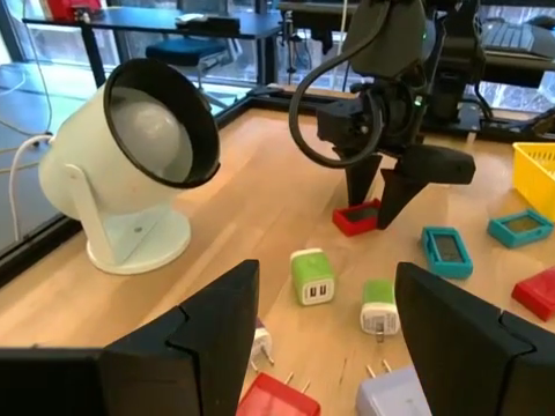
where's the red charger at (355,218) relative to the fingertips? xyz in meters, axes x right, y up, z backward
(0.061, 0.011, -0.305)
